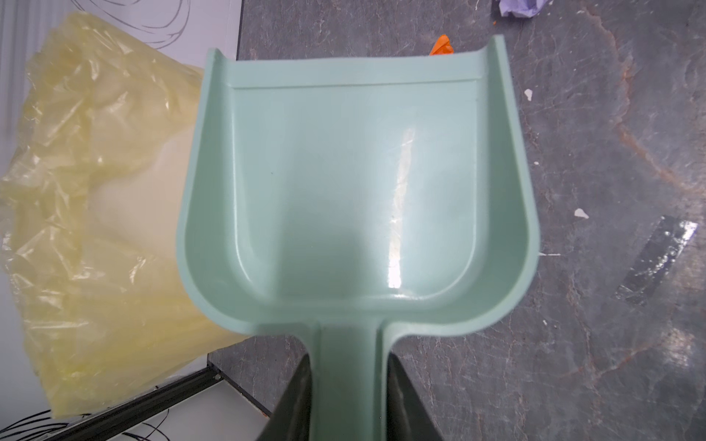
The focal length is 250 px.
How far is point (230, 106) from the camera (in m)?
0.129
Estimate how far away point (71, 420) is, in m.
0.421
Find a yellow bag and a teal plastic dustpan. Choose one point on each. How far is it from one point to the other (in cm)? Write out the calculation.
Yellow bag: at (116, 326), depth ≈ 12.4 cm
Teal plastic dustpan: at (359, 230), depth ≈ 12.0 cm
Offset in the image plane ≈ 13.0 cm
Depth offset = 12.4 - 12.0 = 0.4 cm
Straight-line distance = √(offset in the image plane² + depth offset²) = √(13.0² + 0.4²) = 13.0 cm
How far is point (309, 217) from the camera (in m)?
0.122
